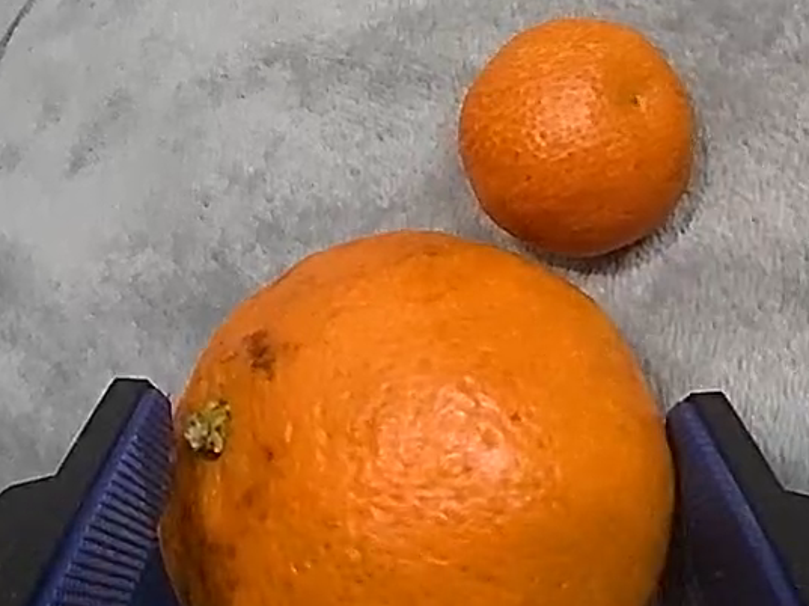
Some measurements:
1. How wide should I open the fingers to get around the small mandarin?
about 3.6 cm
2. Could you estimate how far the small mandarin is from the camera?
about 13.0 cm
